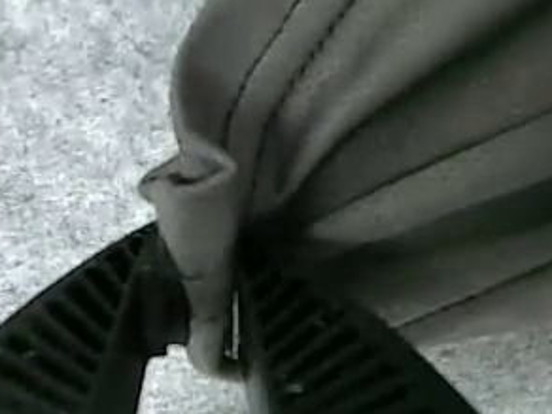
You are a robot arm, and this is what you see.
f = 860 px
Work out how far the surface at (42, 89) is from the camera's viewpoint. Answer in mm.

Roughly 153 mm.

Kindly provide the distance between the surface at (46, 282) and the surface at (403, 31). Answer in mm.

I'd say 95 mm.

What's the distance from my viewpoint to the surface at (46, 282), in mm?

It's about 183 mm away.

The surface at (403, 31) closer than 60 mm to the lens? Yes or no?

no

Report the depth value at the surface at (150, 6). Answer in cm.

About 14.3 cm from the camera.

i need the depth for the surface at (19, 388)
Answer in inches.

Roughly 3.7 in.

